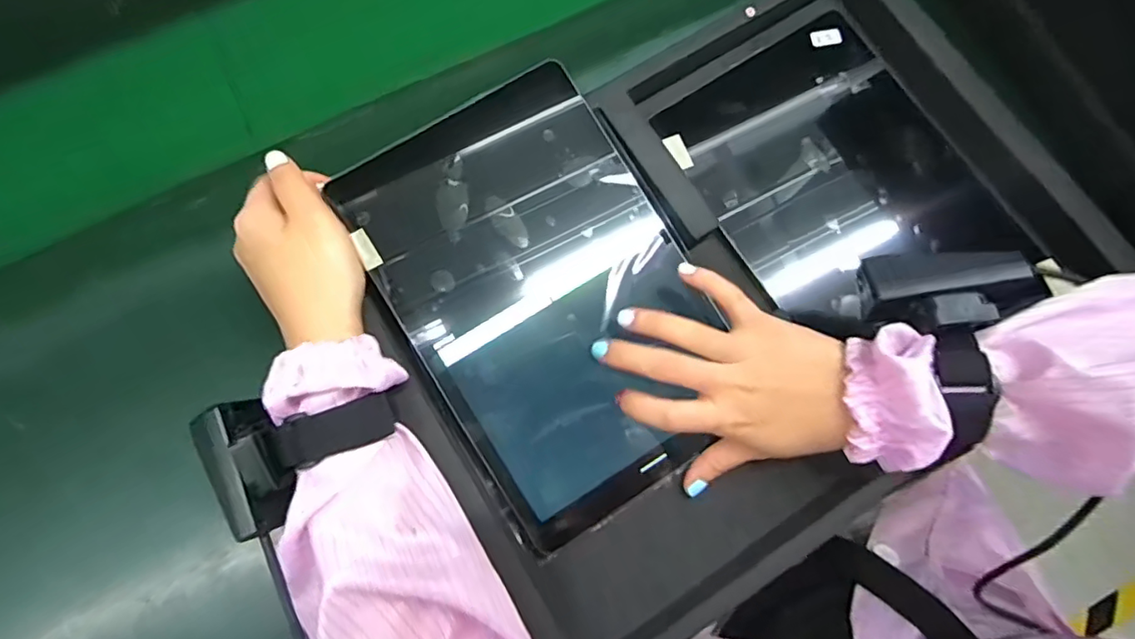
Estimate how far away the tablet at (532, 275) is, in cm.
34.8
